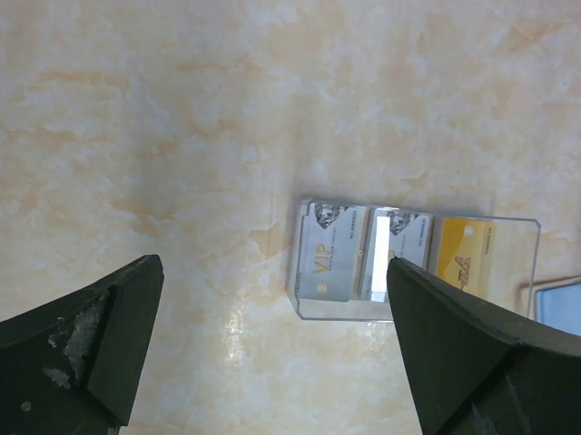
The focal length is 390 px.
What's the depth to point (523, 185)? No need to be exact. approx. 40 cm
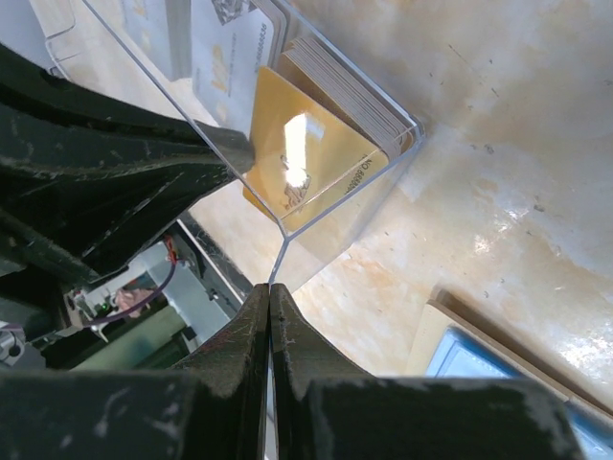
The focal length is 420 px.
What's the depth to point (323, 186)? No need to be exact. approx. 16 cm
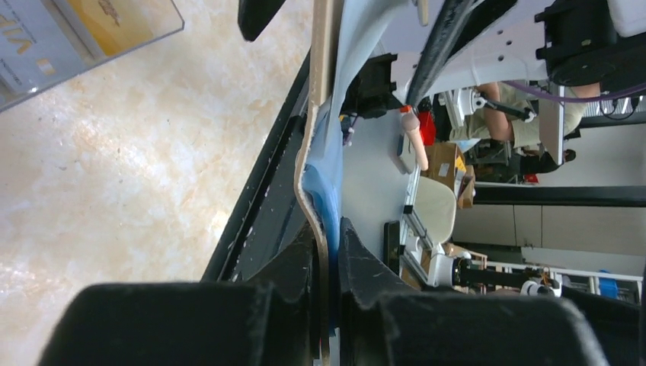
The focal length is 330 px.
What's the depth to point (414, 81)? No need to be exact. approx. 13 cm
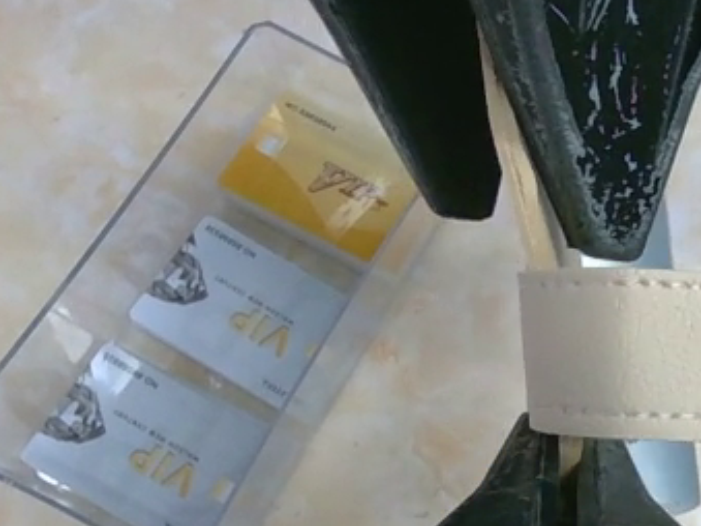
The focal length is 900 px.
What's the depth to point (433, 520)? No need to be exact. approx. 36 cm
